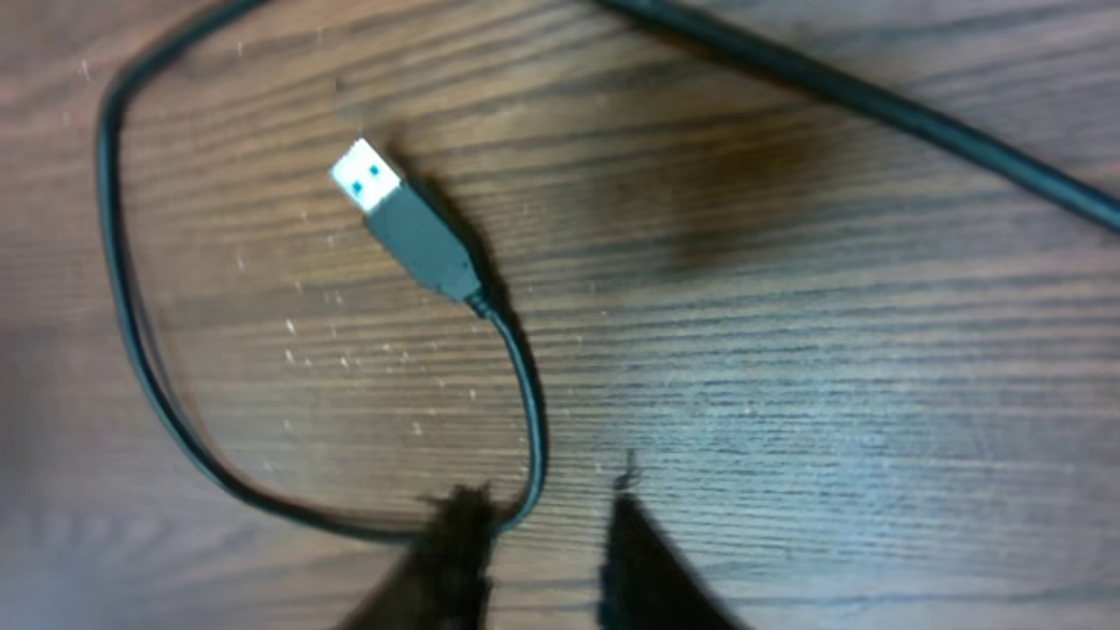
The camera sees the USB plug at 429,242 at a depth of 12.8 cm.
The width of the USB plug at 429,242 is 1.6 cm.
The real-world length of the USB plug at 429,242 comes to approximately 4.2 cm.
